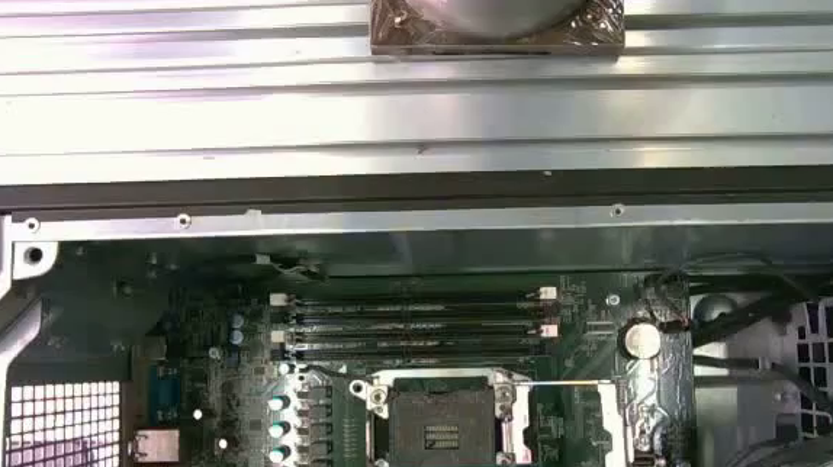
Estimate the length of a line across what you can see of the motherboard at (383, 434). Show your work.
Physical size ≈ 30.1 cm
Opposite edges: (136, 437), (692, 432)
Size in pixels = sqrt((692 - 136)^2 + (437 - 432)^2) = 556 px
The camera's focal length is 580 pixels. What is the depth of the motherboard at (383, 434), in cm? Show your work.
Depth = focal length * physical size / size in pixels = 580 * 30.1 / 556 = 31.4 cm
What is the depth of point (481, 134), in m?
0.352
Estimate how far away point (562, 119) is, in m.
0.351
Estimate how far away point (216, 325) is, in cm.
33.1
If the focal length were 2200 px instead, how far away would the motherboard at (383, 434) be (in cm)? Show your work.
Depth = focal length * physical size / size in pixels = 2200 * 30.1 / 556 = 119.1 cm
